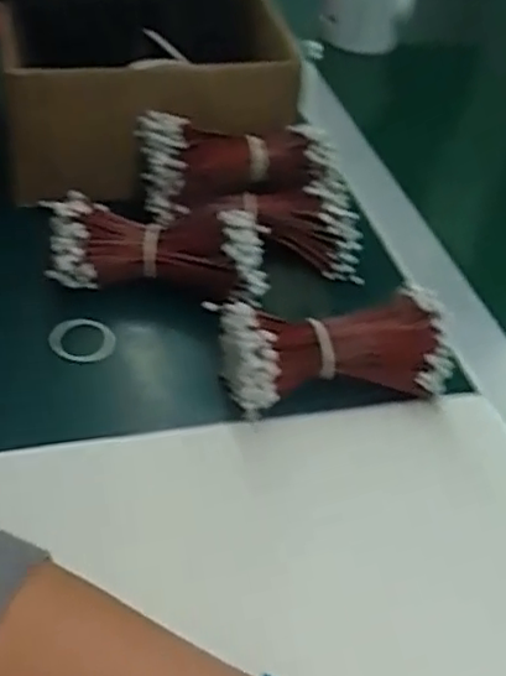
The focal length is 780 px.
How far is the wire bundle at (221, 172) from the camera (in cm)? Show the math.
Edge pixels: (141, 174), (328, 158)
True size: about 12.6 cm
Apparent size = sqrt((328 - 141)^2 + (174 - 158)^2) = 188 px
Depth = focal length * true size / apparent size = 780 * 12.6 / 188 = 52.3 cm
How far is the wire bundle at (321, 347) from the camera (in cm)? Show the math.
Edge pixels: (220, 361), (445, 344)
True size: about 12.6 cm
Apparent size = sqrt((445 - 220)^2 + (361 - 344)^2) = 226 px
Depth = focal length * true size / apparent size = 780 * 12.6 / 226 = 43.5 cm
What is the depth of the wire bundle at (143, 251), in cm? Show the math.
Edge pixels: (50, 245), (263, 253)
True size: about 13.3 cm
Apparent size = sqrt((263 - 50)^2 + (253 - 245)^2) = 213 px
Depth = focal length * true size / apparent size = 780 * 13.3 / 213 = 48.7 cm
